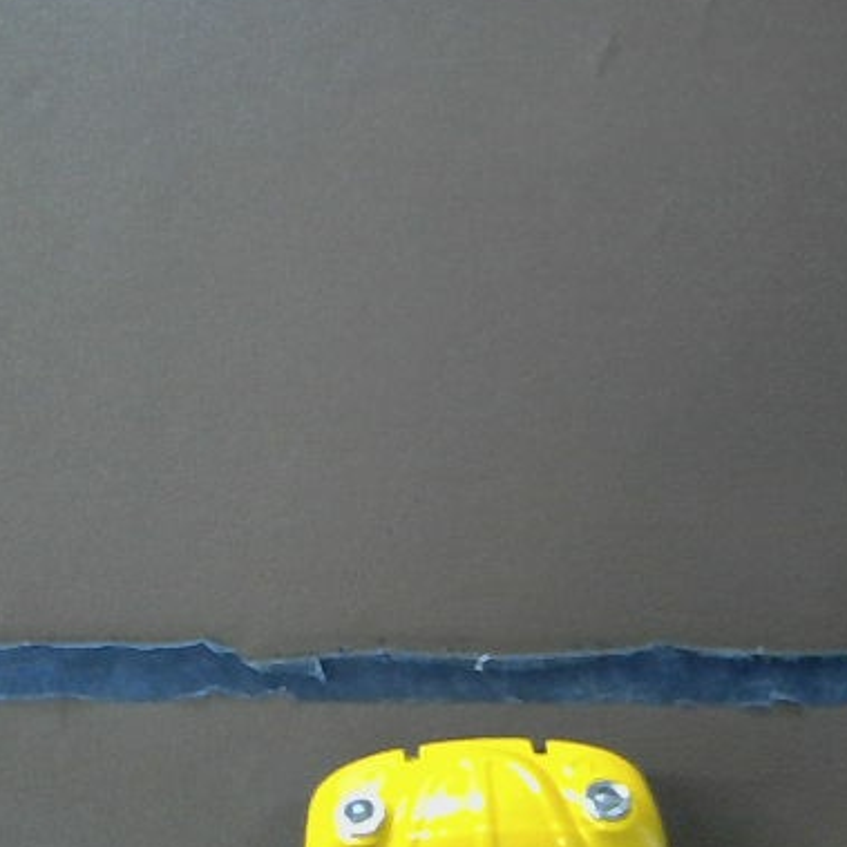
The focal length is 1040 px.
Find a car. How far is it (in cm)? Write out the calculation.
Position in the image: (452, 816)
Endpoints: (307, 816), (658, 816)
Span in the image = 658 − 307 = 351 px
Actual span ≈ 4.6 cm
Depth = focal length × actual span ÷ span in the image = 1040 × 4.6 ÷ 351 = 13.6 cm
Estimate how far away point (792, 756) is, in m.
0.16
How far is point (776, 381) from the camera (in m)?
0.17
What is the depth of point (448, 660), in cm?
16.6
